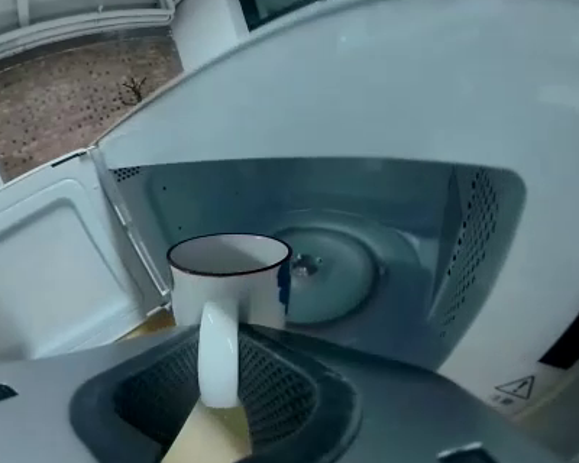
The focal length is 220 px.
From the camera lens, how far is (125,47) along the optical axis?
67.30 inches

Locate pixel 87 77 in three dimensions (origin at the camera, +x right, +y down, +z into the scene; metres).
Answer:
(-2.200, -1.850, 1.470)

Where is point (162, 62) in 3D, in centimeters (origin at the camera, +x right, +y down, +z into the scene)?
(-159.7, -239.1, 220.1)

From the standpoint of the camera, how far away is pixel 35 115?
111.0 cm

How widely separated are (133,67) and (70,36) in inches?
35.82

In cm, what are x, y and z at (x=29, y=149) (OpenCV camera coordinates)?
(-266.0, -88.5, 116.0)

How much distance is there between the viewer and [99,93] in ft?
5.409

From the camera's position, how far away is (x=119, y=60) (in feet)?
5.619

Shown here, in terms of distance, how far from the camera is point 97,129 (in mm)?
1767

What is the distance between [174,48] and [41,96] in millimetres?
1977

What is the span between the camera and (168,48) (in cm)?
220.0

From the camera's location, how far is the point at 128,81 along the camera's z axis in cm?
190.0

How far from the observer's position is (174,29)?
210.2 cm

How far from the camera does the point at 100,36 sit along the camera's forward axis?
55.36 inches
